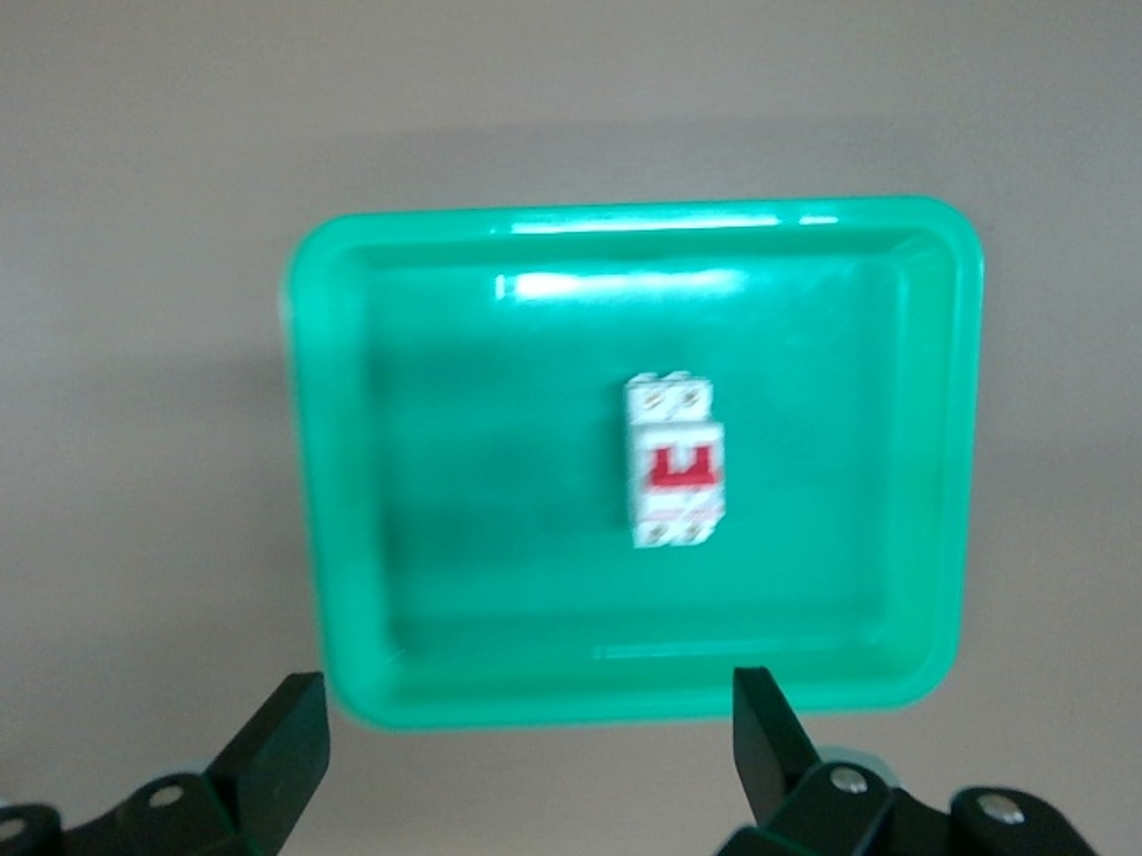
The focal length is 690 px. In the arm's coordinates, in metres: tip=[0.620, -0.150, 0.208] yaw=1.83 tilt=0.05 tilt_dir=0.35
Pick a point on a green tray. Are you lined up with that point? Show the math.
Green tray: pixel (331, 482)
Where the gripper would land: (549, 479)
Gap right in the picture ≈ -0.111 m
Gap up in the picture ≈ 0.004 m
Picture right, in the arm's axes = (cos(yaw), sin(yaw)) = (cos(1.83), sin(1.83)) = (-0.256, 0.967)
Picture up, in the arm's axes = (-sin(yaw), cos(yaw)) = (-0.967, -0.256)
Move = gap right · picture right + gap up · picture up = -0.111 · (-0.256, 0.967) + 0.004 · (-0.967, -0.256) = (0.025, -0.108) m
New position = tip + move = (0.620, -0.150) + (0.025, -0.108) = (0.645, -0.258) m
Length of the move = √(0.025² + (-0.108)²) = 0.111 m
Lined up (within 0.02 m)? 0.111 ≥ 0.02, so no
